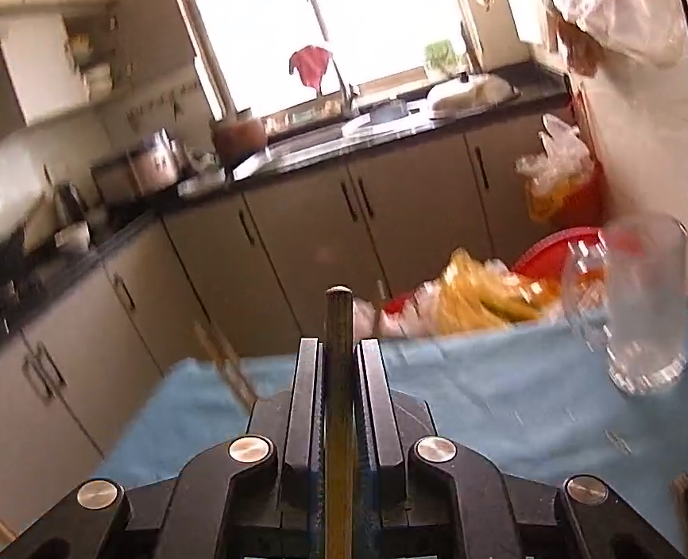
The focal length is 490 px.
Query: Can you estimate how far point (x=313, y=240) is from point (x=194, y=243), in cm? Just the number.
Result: 45.3
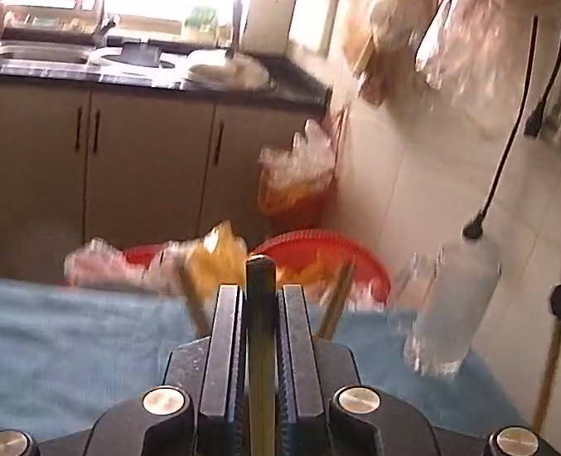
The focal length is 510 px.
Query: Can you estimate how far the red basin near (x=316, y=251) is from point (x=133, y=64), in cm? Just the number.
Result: 89.9
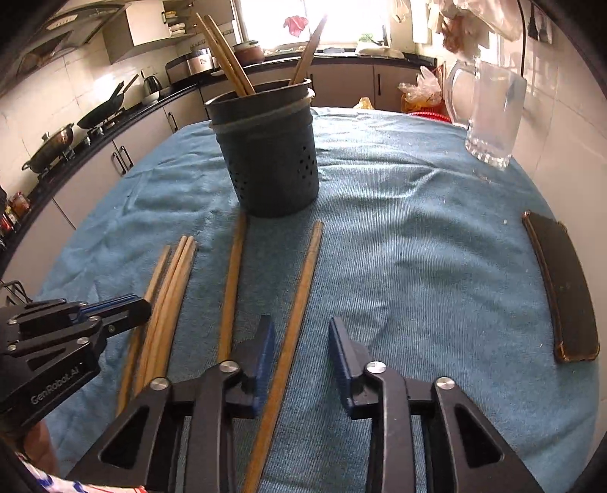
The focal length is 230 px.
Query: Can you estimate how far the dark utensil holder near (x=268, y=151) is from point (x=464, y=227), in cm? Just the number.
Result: 16.9
